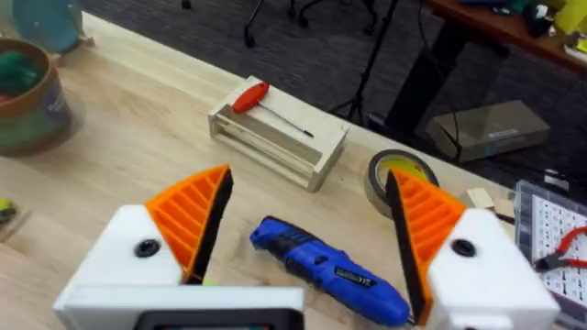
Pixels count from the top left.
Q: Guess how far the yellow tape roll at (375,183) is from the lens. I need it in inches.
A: 19.2 inches.
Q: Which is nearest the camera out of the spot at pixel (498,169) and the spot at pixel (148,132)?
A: The spot at pixel (148,132).
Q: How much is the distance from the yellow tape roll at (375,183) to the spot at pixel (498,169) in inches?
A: 62.5 inches.
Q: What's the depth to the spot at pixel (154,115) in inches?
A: 21.1 inches.
